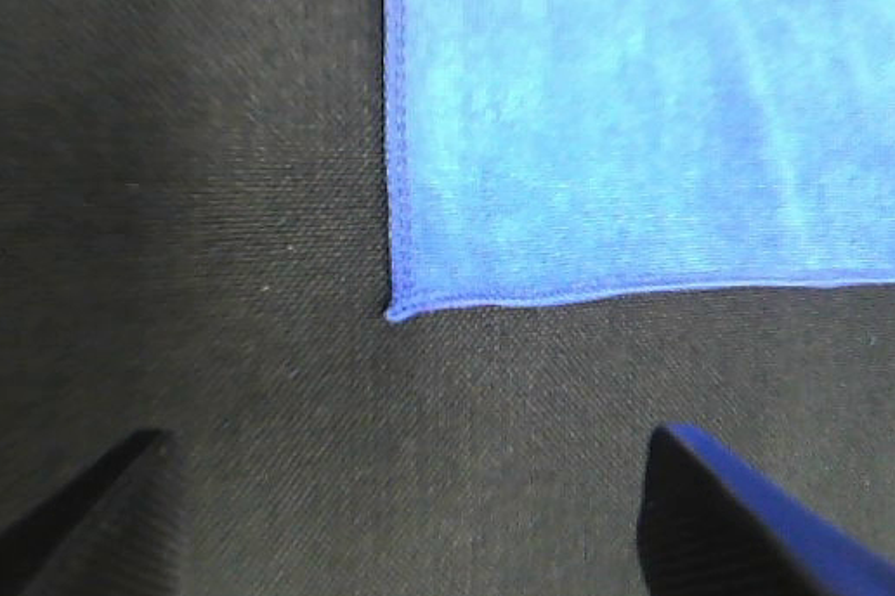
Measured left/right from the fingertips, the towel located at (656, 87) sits 7.3 cm to the right.
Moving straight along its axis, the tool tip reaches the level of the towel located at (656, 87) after 14.8 cm.
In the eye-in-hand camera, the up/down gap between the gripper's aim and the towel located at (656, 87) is 3.2 cm up.
